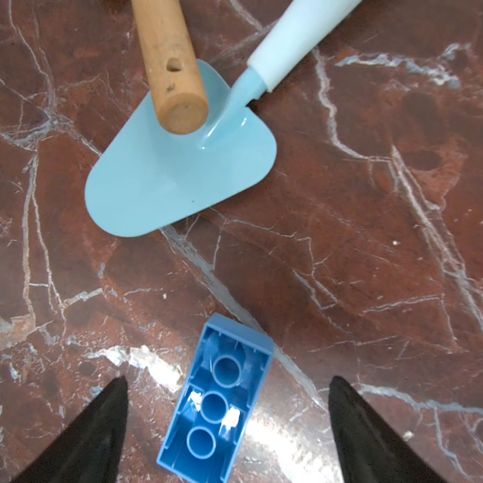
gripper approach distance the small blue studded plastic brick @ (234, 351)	1.0 inches
